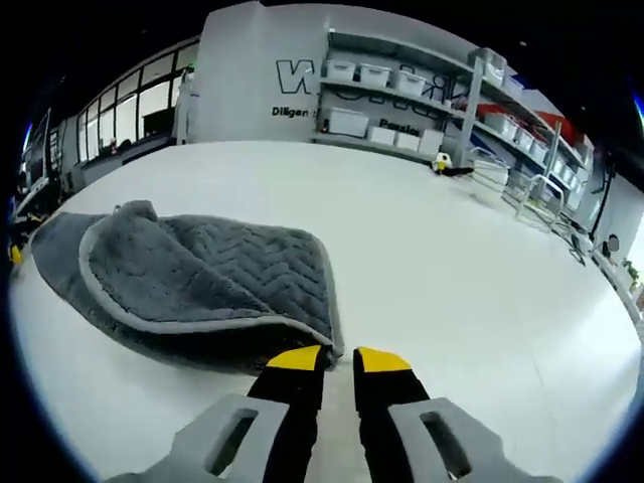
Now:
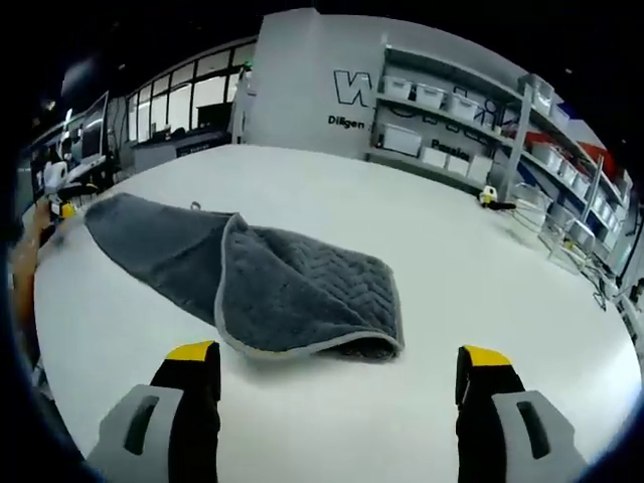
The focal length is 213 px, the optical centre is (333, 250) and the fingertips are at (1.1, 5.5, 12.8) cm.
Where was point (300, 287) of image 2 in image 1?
[194, 273]
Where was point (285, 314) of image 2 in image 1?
[167, 305]
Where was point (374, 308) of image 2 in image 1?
[296, 294]
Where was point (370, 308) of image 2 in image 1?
[290, 295]
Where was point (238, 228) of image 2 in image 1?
[147, 218]
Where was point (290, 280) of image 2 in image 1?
[183, 265]
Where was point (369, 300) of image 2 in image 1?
[289, 284]
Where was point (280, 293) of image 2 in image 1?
[166, 281]
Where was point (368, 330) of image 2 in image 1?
[272, 315]
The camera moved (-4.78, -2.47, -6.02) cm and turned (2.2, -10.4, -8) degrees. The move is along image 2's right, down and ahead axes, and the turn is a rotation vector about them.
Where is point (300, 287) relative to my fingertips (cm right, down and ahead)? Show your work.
Same point in image 1: (194, 273)
Lens distortion: too large to triangulate
Estimated depth ≈ 20.2 cm
Right of the camera = (x - centre x) * depth / focal length = (300 - 333) * 20.2 / 213 = -3.1 cm
Down from the camera = (y - centre y) * depth / focal length = (287 - 250) * 20.2 / 213 = 3.5 cm
Offset = (right, down, depth) - fingertips = (-3.1, 3.5, 20.2) - (1.1, 5.5, 12.8) = (-4.2, -2.0, 7.4) cm
If I closed now, would that point be between the fingertips? no
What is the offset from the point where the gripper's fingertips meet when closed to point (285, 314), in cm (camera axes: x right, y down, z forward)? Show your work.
Same point in image 1: (167, 305)
Lens distortion: too large to triangulate
Estimated depth ≈ 17.8 cm
Right of the camera ≈ -4.2 cm
Down from the camera ≈ 5.6 cm
Offset = (right, down, depth) - fingertips = (-4.2, 5.6, 17.8) - (1.1, 5.5, 12.8) = (-5.3, 0.1, 5.0) cm
If I closed now, would that point be between the fingertips? no
